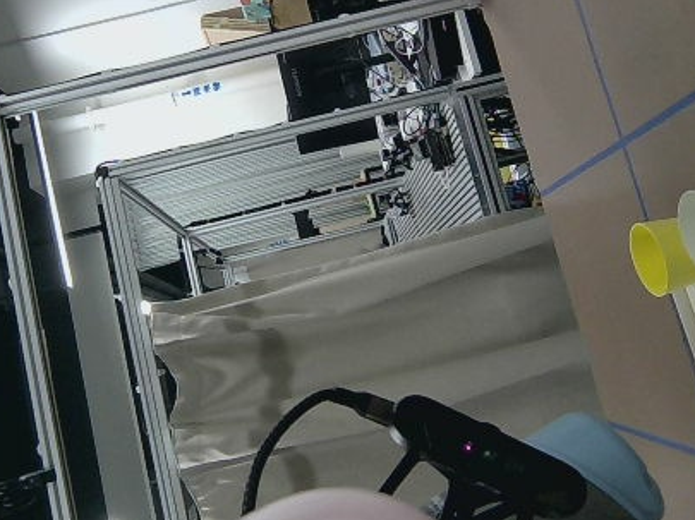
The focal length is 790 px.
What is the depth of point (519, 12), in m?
1.266
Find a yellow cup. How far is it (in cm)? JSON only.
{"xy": [666, 270], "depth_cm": 76.2}
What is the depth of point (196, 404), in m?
1.934
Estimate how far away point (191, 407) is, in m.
1.929
